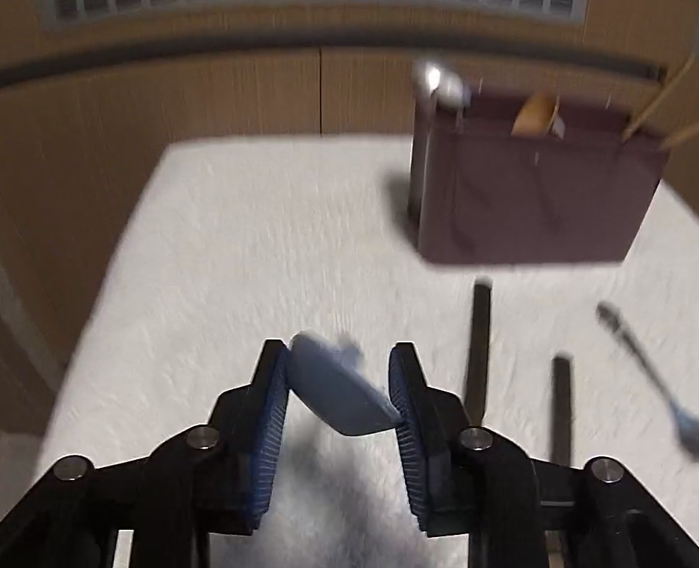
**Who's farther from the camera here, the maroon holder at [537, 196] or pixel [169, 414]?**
maroon holder at [537, 196]

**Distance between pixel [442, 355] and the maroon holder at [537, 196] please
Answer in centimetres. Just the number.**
11.4

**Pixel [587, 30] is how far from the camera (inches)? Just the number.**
14.5

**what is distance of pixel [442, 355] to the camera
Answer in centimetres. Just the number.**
23.9

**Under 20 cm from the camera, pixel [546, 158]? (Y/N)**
N

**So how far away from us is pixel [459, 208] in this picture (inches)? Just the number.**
10.2

